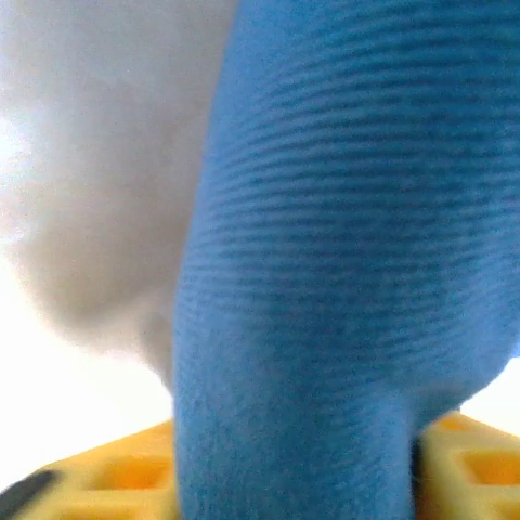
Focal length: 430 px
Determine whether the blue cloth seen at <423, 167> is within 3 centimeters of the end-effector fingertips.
no
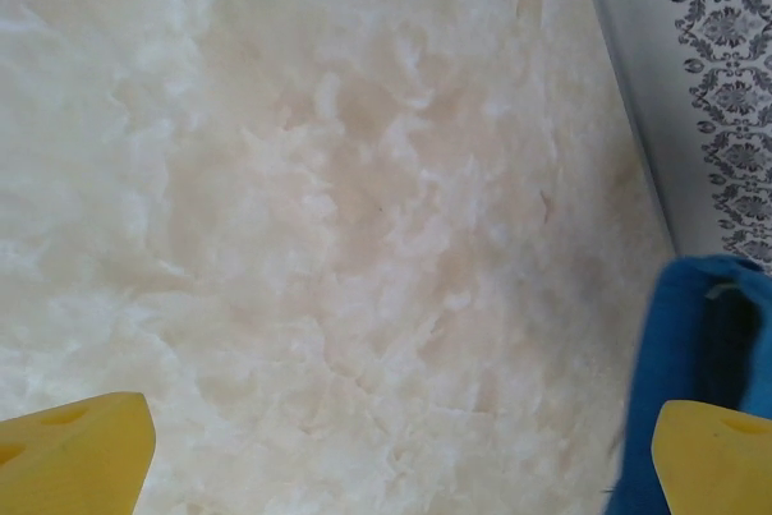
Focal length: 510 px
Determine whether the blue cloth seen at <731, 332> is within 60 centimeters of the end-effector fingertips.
yes
